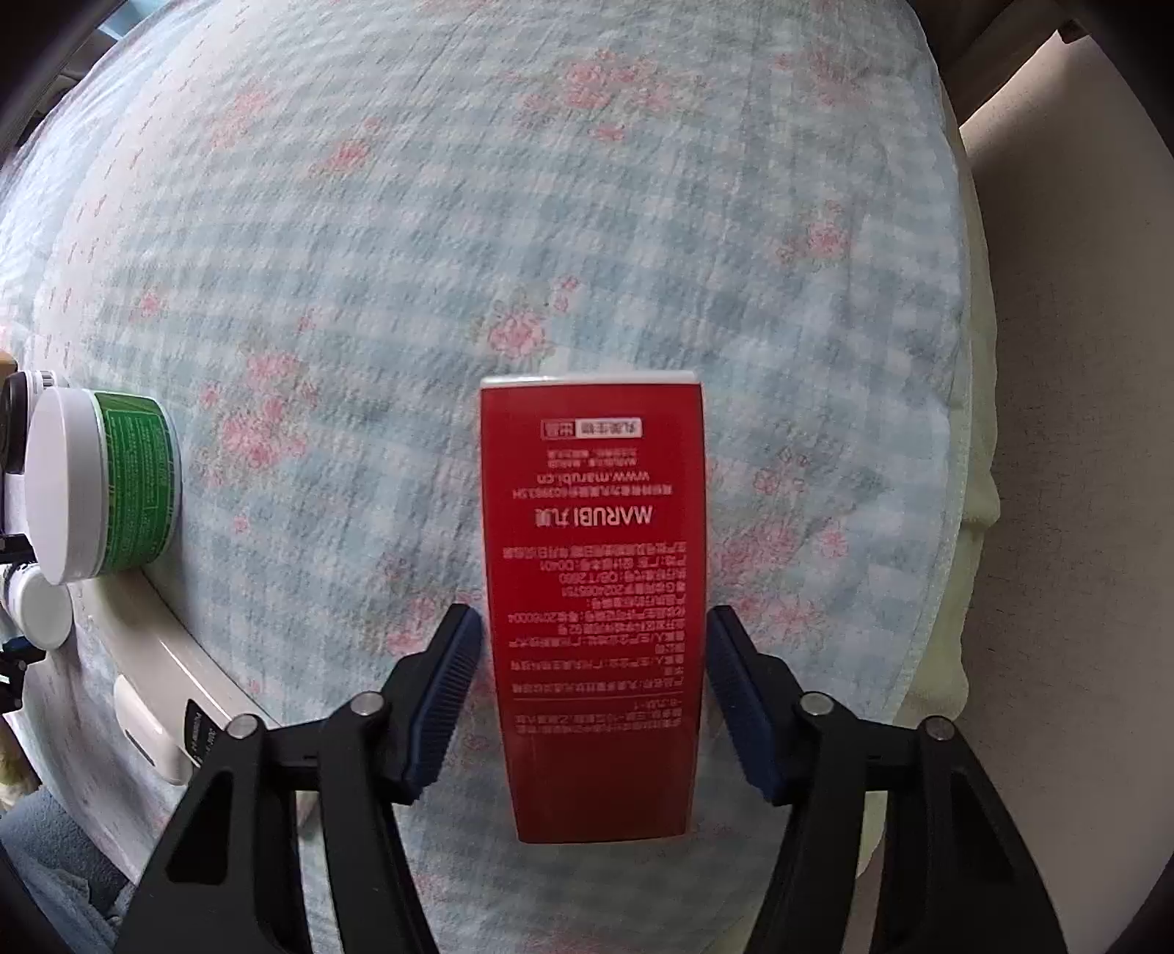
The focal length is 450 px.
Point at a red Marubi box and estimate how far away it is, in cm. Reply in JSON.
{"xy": [595, 588], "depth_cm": 8.0}
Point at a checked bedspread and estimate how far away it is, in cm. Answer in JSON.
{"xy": [441, 257], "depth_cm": 11.1}
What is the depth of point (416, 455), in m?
0.115
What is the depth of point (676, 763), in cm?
8.2
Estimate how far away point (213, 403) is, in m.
0.112
